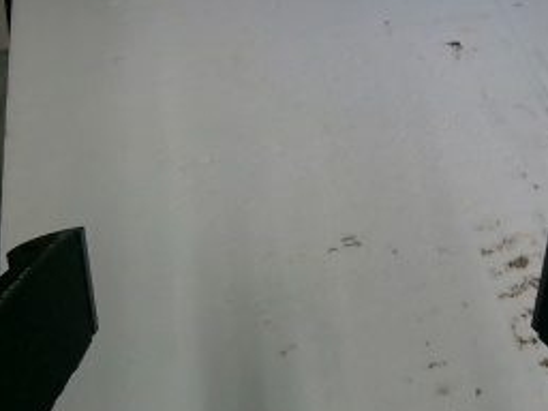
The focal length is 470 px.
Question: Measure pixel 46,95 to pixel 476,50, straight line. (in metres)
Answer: 0.247

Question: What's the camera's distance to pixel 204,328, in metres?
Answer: 0.204

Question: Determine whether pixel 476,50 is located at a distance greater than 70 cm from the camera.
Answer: Nope.

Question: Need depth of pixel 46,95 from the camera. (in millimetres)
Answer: 252

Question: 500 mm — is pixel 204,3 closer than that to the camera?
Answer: Yep.

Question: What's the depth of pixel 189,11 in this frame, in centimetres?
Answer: 28.2

